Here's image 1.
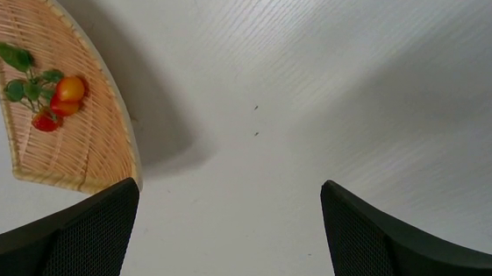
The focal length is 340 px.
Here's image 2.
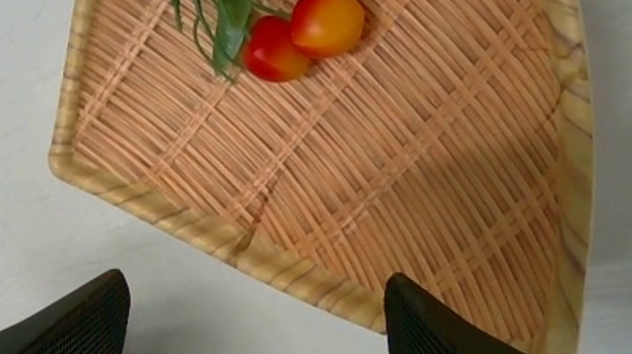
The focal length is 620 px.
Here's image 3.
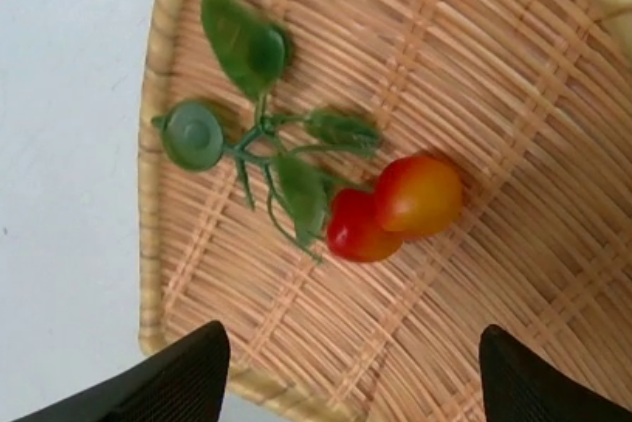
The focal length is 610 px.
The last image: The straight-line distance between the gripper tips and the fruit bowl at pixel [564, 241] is 63 mm.
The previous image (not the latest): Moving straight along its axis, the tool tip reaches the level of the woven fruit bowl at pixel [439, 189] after 62 mm.
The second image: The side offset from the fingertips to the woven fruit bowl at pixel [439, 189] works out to 61 mm to the right.
